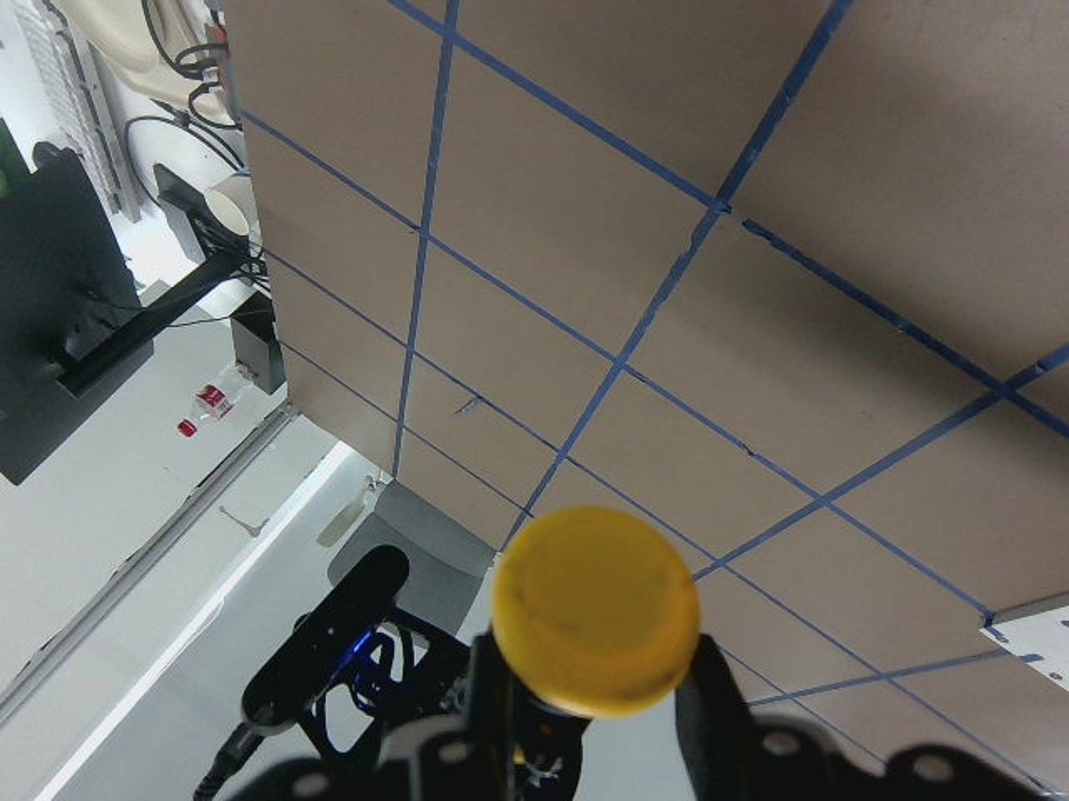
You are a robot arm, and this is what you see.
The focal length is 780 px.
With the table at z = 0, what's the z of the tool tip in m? 0.396 metres
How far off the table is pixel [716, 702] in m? 0.397 metres
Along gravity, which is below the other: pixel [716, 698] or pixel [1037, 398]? Pixel [1037, 398]
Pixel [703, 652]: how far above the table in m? 0.385 metres
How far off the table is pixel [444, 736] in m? 0.426 metres
